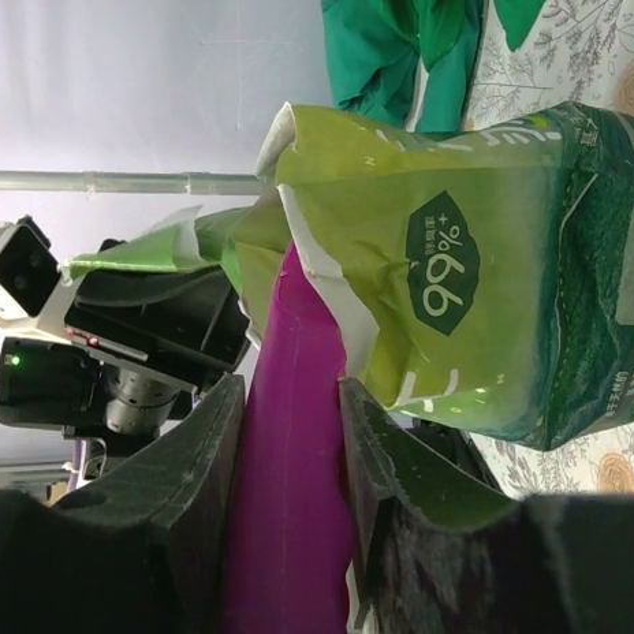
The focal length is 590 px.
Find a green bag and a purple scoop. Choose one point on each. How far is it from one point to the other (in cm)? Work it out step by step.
Green bag: at (581, 268), depth ≈ 19.0 cm
Purple scoop: at (291, 525), depth ≈ 10.0 cm
Offset in the image plane ≈ 10.6 cm
Depth offset = 19.0 − 10.0 = 9.0 cm
Straight-line distance = √(offset in the image plane² + depth offset²) = √(10.6² + 9.0²) = 13.9 cm
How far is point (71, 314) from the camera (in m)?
0.33
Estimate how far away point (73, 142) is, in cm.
72.1
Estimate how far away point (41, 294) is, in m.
0.34
